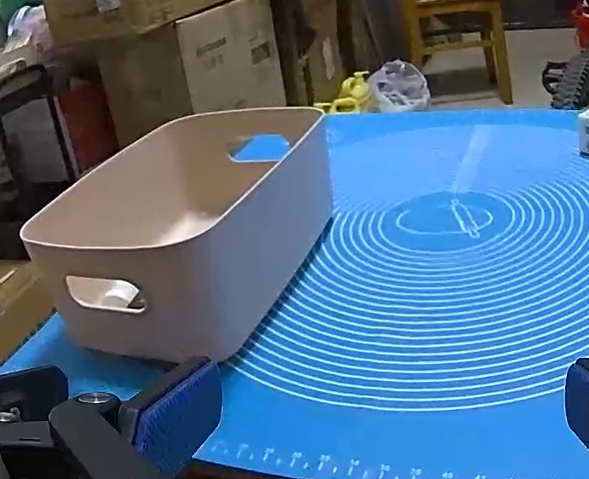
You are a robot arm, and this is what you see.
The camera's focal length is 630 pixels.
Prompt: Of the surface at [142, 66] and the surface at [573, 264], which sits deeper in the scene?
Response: the surface at [142, 66]

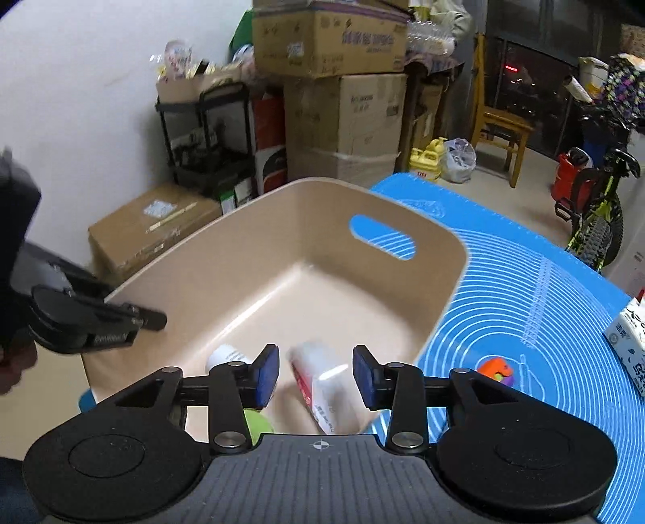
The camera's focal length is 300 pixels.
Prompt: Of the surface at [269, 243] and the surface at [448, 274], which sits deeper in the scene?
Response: the surface at [269, 243]

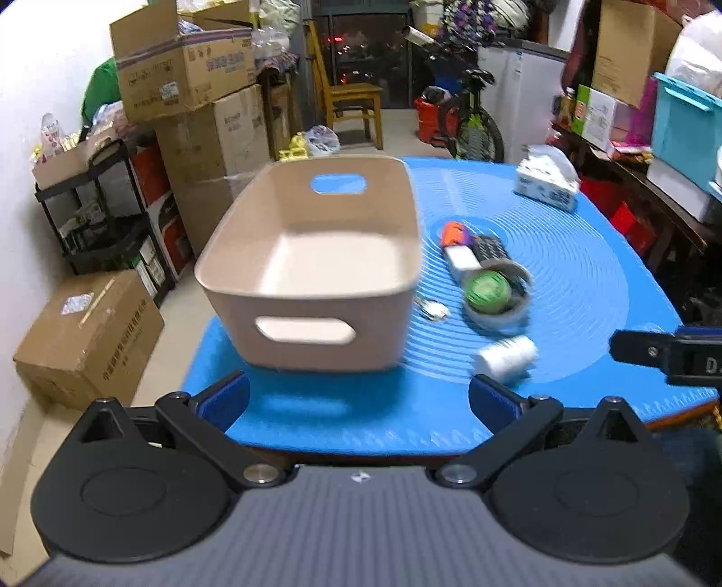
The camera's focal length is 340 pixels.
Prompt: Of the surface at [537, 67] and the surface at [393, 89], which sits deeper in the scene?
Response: the surface at [393, 89]

